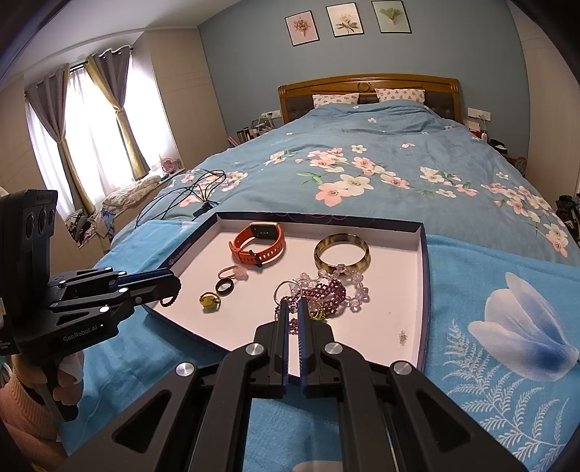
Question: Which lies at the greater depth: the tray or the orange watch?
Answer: The orange watch

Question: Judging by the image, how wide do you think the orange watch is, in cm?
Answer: 6.8cm

